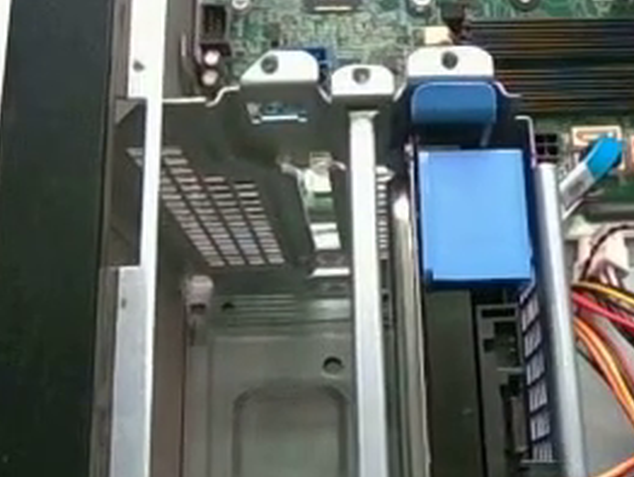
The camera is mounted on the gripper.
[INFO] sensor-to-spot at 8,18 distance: 0.182 m
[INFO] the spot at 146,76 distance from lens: 0.184 m
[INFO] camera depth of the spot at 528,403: 0.179 m
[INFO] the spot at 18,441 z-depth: 0.162 m
